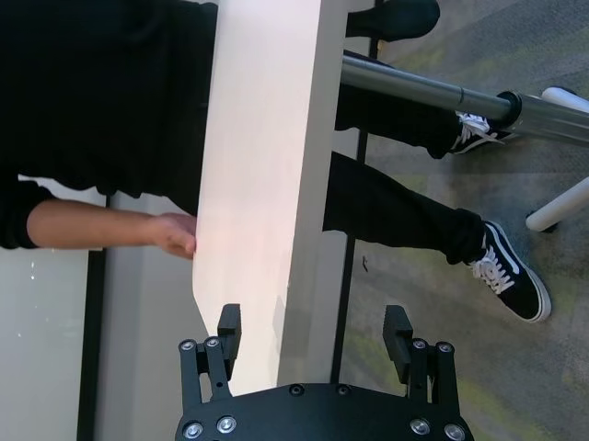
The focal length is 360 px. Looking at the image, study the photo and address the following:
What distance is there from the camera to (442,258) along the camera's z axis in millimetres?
1142

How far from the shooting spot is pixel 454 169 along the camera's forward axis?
1117 mm

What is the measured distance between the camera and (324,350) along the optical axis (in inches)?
65.63

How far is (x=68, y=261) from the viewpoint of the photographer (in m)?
1.204

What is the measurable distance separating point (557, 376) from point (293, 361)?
888mm

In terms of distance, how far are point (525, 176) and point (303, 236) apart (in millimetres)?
929

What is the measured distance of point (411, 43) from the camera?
135.7 cm

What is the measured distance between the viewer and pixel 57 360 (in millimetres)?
1223

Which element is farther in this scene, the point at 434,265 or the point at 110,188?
the point at 434,265

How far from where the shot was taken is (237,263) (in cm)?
29.0

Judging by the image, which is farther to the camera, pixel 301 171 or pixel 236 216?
pixel 236 216

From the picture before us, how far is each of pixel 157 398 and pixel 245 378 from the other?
1.352 metres

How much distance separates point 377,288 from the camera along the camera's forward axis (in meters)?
1.451

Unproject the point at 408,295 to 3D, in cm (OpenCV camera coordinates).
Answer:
(41.9, 25.3, 128.0)

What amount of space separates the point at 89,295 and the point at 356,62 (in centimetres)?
121.9

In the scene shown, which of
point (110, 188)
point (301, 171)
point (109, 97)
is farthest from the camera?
point (110, 188)

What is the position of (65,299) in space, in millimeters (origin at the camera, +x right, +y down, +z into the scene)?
(-762, 257, 1214)

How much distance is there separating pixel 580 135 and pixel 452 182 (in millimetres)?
610

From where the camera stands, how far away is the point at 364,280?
5.054ft

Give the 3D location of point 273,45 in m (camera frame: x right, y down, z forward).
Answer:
(-0.011, -0.121, 0.243)

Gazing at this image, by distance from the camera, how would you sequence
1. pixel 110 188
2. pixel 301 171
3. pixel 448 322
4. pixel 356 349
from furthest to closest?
1. pixel 356 349
2. pixel 448 322
3. pixel 110 188
4. pixel 301 171

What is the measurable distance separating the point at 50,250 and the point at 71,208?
2.384ft
